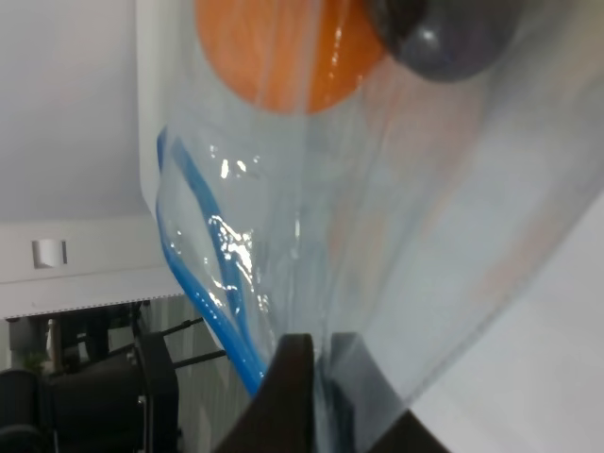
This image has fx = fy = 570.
Operator: Give the depth of point (x=488, y=383) relative to the camera. In meters, please. A rough figure will do. Tell me briefly.
Robot: Close to 0.21 m.
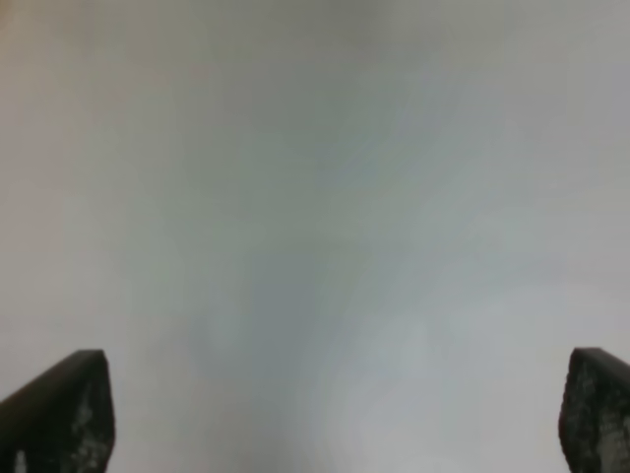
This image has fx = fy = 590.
Operator: Give the depth of point (x=615, y=90) relative to the camera. In meters, please. A rough figure will do. Tell me briefly.
Robot: Close to 0.23 m.
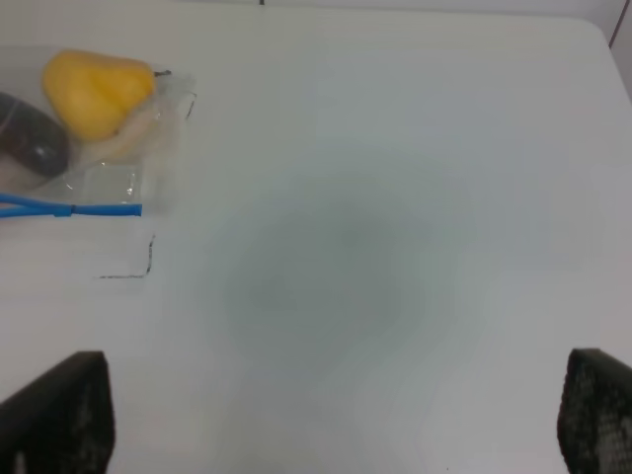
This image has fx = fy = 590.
Operator: Give the depth of point (x=348, y=391) relative to the camera. In meters, please. A rough figure will do. Tell me briefly.
Robot: Close to 0.39 m.
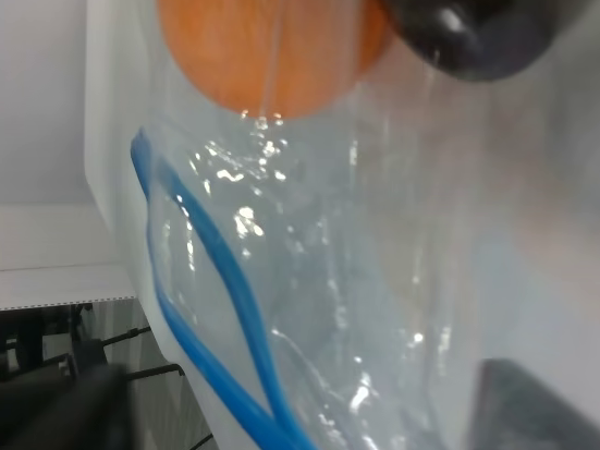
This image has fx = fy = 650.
Operator: Give the depth of point (x=587, y=132) relative to the camera. In meters, please. A rough figure will do. Tell me briefly.
Robot: Close to 0.17 m.
